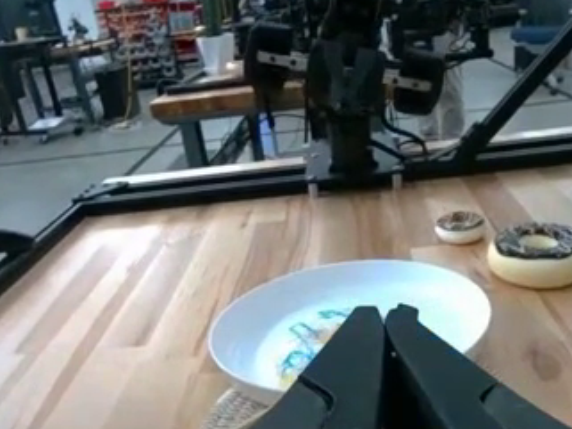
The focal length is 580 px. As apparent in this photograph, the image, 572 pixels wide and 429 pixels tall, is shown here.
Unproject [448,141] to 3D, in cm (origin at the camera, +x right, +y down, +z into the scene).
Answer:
(23.1, -10.3, 80.5)

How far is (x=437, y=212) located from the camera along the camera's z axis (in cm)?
63.2

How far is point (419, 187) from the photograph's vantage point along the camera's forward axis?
71.9cm

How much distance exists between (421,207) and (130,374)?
375mm

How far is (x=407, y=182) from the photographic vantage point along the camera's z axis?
74.9cm

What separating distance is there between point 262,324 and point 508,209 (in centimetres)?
32.4

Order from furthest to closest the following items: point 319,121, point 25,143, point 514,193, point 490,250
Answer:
1. point 25,143
2. point 319,121
3. point 514,193
4. point 490,250

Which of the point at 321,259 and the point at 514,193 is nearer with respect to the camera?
the point at 321,259

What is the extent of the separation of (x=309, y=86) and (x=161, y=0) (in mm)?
4098

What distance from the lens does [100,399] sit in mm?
408

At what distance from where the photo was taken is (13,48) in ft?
14.849

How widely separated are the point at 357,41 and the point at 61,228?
0.440m

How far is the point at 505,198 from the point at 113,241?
46.2cm

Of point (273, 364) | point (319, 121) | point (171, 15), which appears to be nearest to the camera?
point (273, 364)

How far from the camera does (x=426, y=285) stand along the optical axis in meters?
0.450

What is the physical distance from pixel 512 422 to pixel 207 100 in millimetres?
1655

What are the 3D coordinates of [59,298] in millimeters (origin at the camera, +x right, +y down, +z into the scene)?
(-219, 82, 580)

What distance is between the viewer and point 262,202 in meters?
0.759

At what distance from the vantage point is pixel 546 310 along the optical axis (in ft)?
1.369

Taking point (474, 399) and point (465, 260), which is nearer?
point (474, 399)

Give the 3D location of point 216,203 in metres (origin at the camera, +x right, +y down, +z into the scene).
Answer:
(-0.090, -0.013, 0.780)

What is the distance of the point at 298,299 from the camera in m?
0.471
